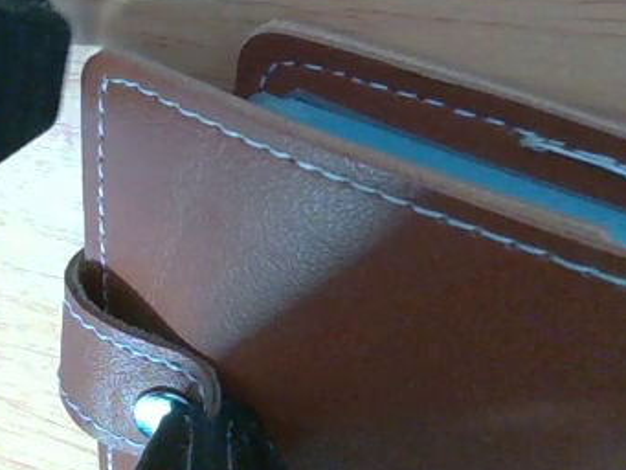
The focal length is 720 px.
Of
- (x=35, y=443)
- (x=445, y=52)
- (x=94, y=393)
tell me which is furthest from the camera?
(x=35, y=443)

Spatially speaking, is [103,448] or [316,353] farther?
[103,448]

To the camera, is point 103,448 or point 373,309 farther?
point 103,448

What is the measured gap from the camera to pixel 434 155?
0.072 metres

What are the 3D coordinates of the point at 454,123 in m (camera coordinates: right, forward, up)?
(0.013, 0.070, 0.011)

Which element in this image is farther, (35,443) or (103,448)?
(35,443)

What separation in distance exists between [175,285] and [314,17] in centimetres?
3.4

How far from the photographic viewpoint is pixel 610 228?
69mm

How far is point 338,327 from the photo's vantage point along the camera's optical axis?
78mm

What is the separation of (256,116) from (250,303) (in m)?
0.022

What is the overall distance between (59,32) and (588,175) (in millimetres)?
53

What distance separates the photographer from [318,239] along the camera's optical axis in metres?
0.073

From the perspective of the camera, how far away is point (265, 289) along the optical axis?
0.079 m

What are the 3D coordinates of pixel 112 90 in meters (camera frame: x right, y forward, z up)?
(-0.021, 0.073, 0.015)

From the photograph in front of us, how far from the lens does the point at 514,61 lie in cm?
6.8

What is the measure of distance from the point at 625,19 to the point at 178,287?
52 millimetres

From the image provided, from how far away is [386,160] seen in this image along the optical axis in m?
0.069

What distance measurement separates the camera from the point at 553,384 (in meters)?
0.074

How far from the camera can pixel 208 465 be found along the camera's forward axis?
80 mm

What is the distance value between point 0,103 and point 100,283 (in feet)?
0.093

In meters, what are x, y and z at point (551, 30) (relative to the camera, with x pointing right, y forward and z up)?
(0.021, 0.066, 0.018)

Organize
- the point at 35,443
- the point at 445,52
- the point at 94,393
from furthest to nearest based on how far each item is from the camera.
1. the point at 35,443
2. the point at 94,393
3. the point at 445,52

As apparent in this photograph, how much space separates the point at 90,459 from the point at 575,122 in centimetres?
10.6
